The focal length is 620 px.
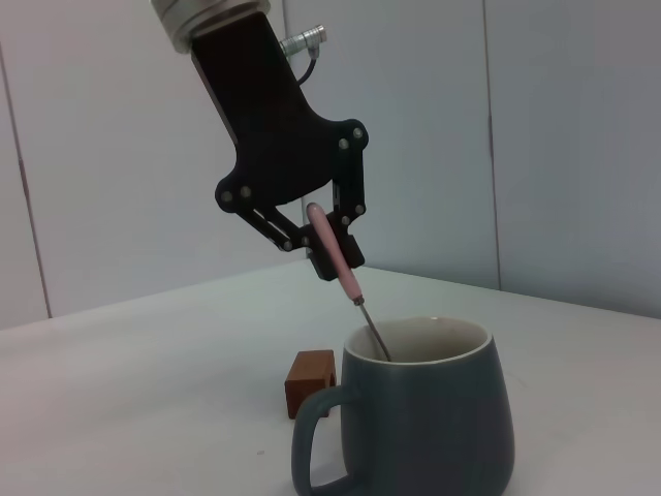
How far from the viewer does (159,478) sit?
39.8cm

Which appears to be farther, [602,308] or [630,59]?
[602,308]

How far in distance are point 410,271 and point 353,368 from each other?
58.2cm

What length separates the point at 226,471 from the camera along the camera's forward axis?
1.309 ft

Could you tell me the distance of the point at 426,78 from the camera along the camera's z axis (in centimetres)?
79.6

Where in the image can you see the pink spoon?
(333,251)

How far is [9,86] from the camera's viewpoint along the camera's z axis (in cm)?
76.9

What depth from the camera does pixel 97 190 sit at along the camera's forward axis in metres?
0.848

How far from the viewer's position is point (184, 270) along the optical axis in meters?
0.936

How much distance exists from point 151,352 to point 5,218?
297mm

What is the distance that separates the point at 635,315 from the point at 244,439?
0.412 m

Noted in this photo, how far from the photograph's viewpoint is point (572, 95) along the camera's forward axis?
2.140 ft

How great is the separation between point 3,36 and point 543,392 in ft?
2.372

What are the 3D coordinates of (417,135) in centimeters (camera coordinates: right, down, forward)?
(10.6, -15.0, 82.7)

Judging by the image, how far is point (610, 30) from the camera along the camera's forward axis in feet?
1.995

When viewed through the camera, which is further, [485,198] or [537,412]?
[485,198]

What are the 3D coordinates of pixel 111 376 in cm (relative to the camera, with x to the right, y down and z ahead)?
(-21.2, 11.9, 59.0)

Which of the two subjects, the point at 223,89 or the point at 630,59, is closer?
the point at 223,89
